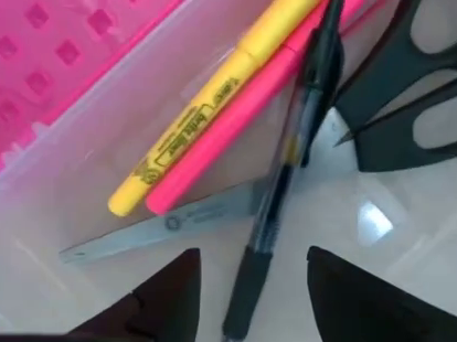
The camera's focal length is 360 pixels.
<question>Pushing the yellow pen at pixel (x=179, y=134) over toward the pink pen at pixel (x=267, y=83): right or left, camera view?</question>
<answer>right</answer>
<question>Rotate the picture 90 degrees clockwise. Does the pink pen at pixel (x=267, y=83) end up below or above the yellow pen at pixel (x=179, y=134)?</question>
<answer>below</answer>
